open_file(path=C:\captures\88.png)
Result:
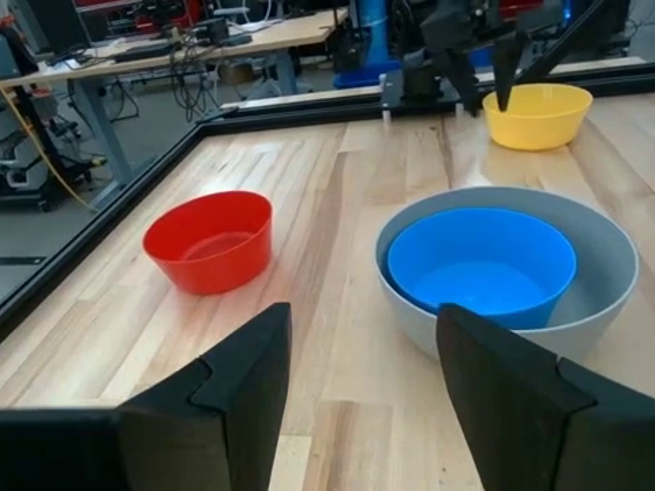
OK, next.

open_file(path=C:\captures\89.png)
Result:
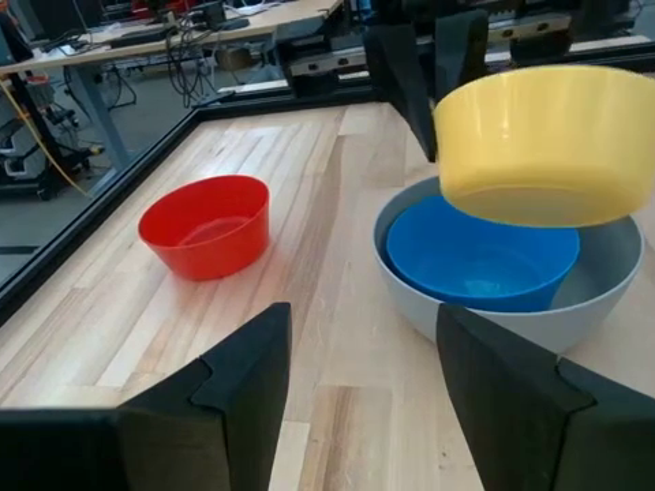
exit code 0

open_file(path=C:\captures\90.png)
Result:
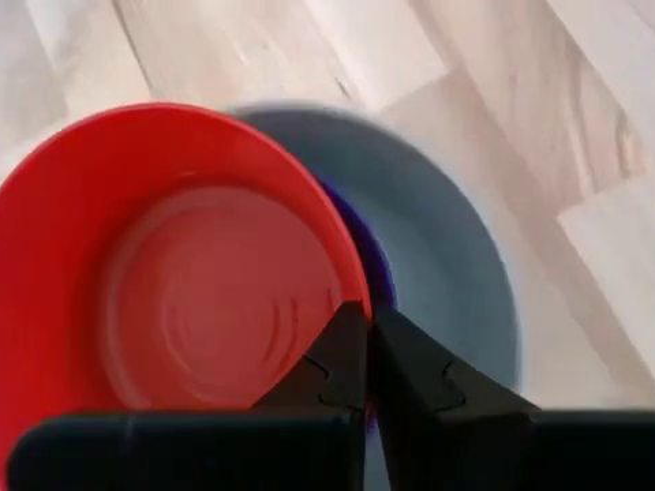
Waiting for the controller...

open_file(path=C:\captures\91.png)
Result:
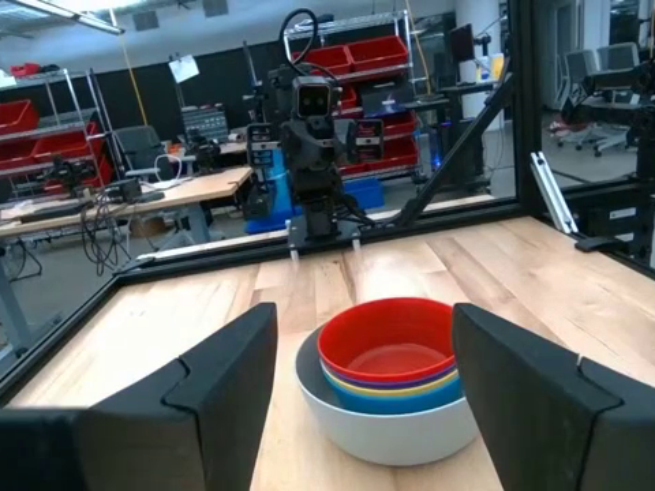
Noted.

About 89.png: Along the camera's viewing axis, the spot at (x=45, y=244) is 45.1cm out.
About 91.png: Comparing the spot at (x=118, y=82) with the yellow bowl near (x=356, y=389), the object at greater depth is the spot at (x=118, y=82).
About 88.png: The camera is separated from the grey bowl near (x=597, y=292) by 28.7cm.
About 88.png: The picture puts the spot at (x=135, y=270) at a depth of 43.5cm.
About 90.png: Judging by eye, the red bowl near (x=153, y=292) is 15.6cm from the camera.
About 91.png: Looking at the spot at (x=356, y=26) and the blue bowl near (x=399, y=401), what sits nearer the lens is the blue bowl near (x=399, y=401).
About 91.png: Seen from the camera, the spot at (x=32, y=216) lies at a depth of 212.9cm.
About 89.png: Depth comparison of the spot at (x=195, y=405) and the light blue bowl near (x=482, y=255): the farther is the light blue bowl near (x=482, y=255).
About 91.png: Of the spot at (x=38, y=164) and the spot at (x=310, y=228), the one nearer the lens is the spot at (x=310, y=228).
